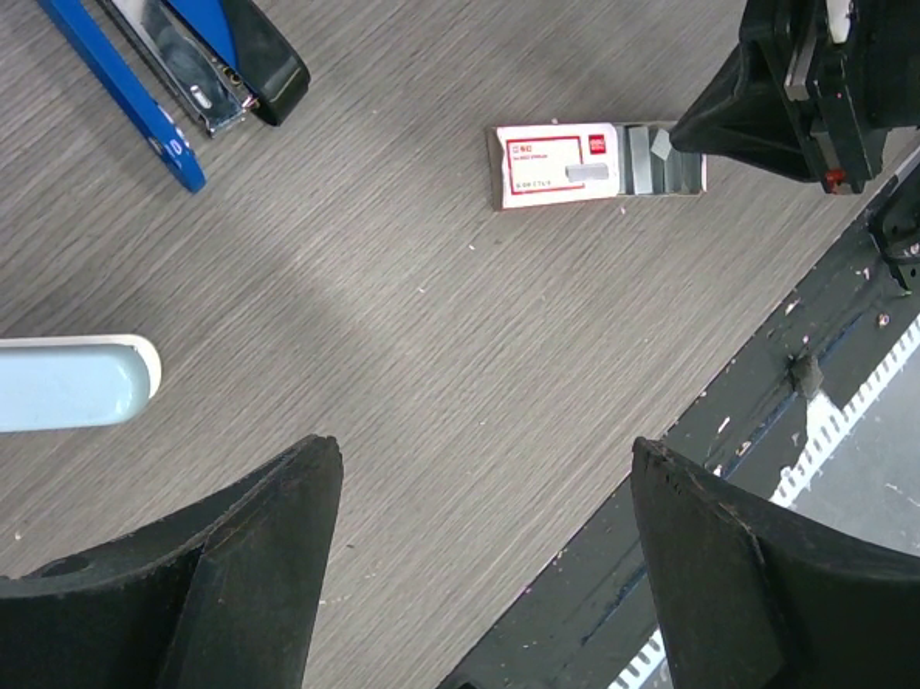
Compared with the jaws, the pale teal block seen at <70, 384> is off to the left.
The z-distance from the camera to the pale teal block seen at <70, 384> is 0.21 metres.
